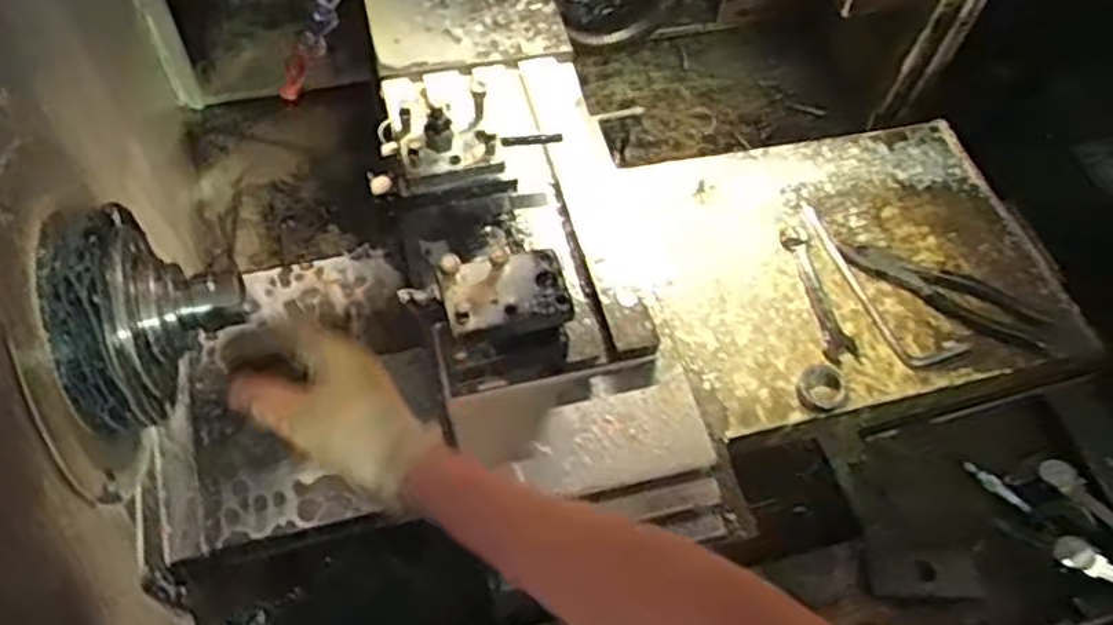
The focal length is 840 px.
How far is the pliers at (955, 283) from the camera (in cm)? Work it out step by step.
Opposite edges: (837, 244), (1049, 350)
True size parallel to the image plane: about 23.4 cm
Apparent size = sqrt((1049 - 837)^2 + (350 - 244)^2) = 237 px
Distance = focal length * true size / apparent size = 840 * 23.4 / 237 = 82.9 cm
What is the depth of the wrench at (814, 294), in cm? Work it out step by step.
Opposite edges: (781, 229), (840, 364)
True size parallel to the image plane: about 14.3 cm
Apparent size = sqrt((840 - 781)^2 + (364 - 229)^2) = 147 px
Distance = focal length * true size / apparent size = 840 * 14.3 / 147 = 81.7 cm
